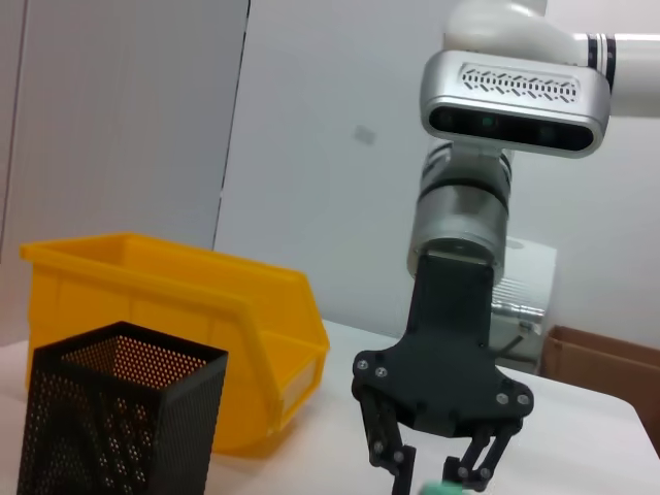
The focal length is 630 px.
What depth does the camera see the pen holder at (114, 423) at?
around 295 millimeters
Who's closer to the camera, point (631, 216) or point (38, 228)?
point (38, 228)
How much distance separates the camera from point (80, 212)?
around 656 millimeters
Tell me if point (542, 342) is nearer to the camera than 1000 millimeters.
no
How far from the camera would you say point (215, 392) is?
around 345 millimeters
